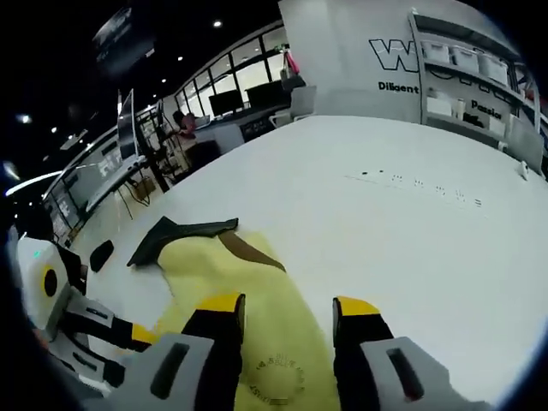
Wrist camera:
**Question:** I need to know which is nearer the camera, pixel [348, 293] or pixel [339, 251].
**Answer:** pixel [348, 293]

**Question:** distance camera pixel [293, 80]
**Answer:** about 1.881 m

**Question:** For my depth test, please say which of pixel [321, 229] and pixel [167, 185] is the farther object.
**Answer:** pixel [167, 185]

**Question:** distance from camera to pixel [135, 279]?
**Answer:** about 0.204 m

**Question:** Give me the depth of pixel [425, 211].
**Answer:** about 0.196 m

